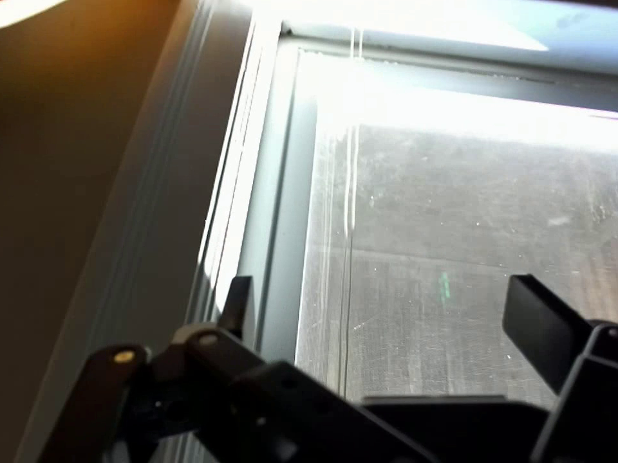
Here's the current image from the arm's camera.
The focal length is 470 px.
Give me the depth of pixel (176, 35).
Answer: 50.5 centimeters
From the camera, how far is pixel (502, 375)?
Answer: 45.8 centimeters
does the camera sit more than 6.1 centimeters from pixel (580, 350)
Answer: Yes
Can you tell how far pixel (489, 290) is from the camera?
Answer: 49.7 centimeters
